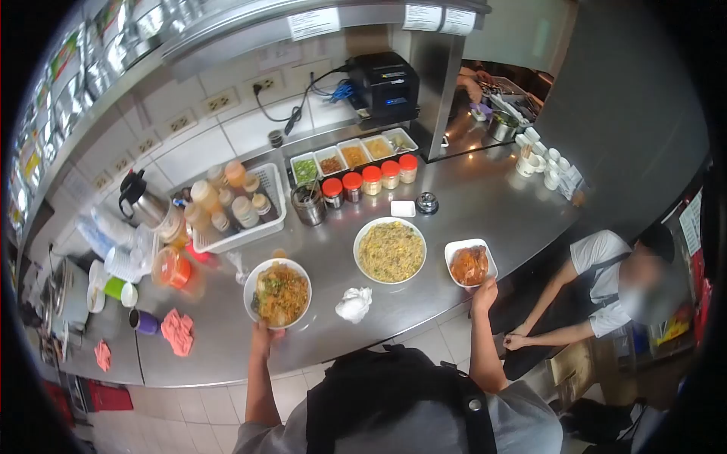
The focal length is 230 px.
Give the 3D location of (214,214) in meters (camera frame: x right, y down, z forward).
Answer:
(-0.462, -0.030, 0.614)

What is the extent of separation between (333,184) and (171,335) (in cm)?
78.4

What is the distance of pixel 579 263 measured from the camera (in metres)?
0.645

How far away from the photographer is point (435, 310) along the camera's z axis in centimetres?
61.4

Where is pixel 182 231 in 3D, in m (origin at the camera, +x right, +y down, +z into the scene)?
(-0.685, 0.028, 0.684)

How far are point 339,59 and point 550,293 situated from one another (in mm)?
1259

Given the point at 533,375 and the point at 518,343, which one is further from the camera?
the point at 533,375

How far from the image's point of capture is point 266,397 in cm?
36.6

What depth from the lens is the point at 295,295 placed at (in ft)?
1.927

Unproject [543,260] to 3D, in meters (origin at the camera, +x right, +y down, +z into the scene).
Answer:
(0.993, 0.203, 0.996)

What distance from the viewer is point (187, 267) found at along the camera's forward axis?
2.259ft

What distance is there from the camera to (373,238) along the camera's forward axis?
2.158 feet

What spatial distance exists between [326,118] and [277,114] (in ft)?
0.621

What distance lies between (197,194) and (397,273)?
636mm

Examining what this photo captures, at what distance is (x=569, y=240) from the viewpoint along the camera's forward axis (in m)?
0.950

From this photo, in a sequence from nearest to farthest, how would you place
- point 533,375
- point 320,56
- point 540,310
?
point 320,56 → point 540,310 → point 533,375

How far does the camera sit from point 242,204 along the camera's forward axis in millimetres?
613

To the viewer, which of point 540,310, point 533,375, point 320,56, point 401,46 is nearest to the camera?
point 320,56

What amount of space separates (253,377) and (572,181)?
1434 mm

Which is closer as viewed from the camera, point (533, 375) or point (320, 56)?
point (320, 56)

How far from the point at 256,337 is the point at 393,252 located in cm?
42.4

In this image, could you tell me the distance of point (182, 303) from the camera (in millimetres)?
653

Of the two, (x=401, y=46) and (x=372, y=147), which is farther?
(x=372, y=147)
